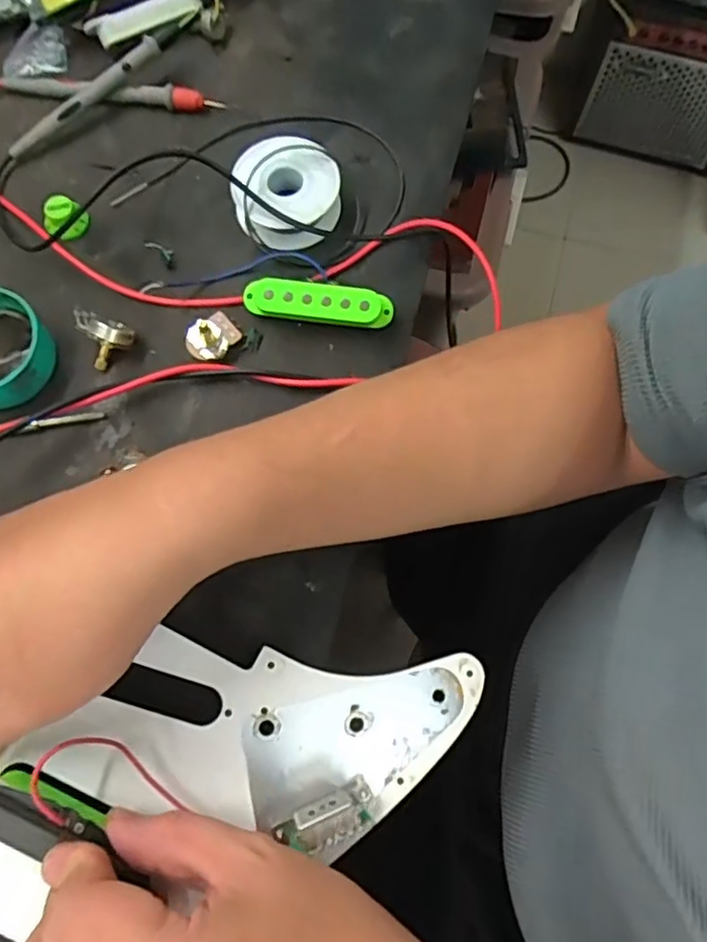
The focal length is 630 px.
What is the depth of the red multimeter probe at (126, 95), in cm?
39.2
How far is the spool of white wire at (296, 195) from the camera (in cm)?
36.3
